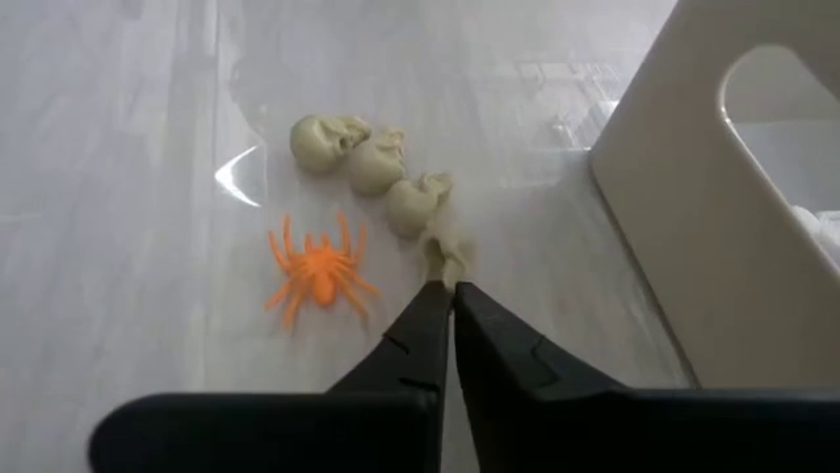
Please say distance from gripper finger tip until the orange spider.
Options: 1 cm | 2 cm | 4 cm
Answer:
4 cm
